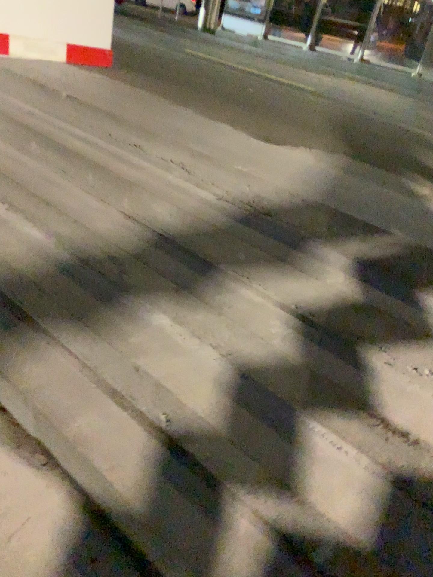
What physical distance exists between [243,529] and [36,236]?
1604 mm

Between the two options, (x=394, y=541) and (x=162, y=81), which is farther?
(x=162, y=81)

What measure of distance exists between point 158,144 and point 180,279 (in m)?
0.94

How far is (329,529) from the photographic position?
1281 millimetres

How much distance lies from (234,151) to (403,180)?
1.04 m

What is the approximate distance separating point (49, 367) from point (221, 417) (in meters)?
0.69

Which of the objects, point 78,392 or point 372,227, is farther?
point 372,227

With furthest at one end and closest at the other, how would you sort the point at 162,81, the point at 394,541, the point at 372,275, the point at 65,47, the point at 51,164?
the point at 162,81
the point at 65,47
the point at 51,164
the point at 372,275
the point at 394,541

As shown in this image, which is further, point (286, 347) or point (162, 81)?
point (162, 81)

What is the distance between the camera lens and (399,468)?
1.40 meters

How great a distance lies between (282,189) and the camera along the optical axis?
2125 millimetres

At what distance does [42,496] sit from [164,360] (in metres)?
0.57

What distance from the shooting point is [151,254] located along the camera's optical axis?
201 centimetres

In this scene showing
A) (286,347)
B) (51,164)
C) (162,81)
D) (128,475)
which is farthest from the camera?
(162,81)

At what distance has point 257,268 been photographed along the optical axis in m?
1.88

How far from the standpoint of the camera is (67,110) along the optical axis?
2.88 metres

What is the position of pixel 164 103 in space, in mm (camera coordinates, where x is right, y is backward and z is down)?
(-354, -3283, -1236)

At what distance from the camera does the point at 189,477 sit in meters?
1.46

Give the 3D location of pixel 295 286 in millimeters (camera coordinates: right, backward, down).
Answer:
(297, -1768, 15)

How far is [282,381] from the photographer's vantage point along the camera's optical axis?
1.63 metres

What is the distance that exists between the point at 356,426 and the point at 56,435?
970 mm

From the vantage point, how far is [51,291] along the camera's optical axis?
6.56 ft

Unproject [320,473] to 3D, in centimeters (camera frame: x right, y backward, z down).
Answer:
(30, -138, 56)
